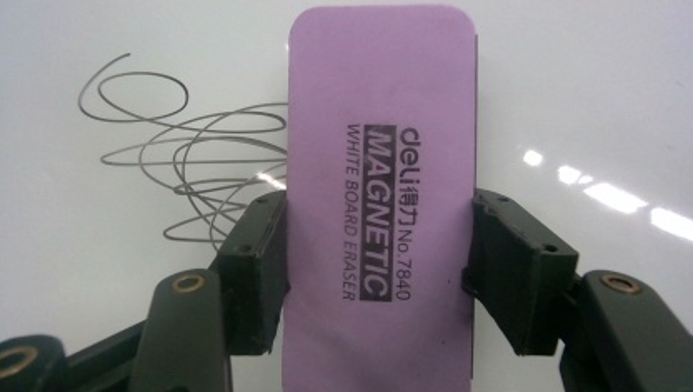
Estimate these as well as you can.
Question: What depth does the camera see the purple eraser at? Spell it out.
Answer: Nine centimetres

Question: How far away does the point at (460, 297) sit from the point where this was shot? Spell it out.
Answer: Nine centimetres

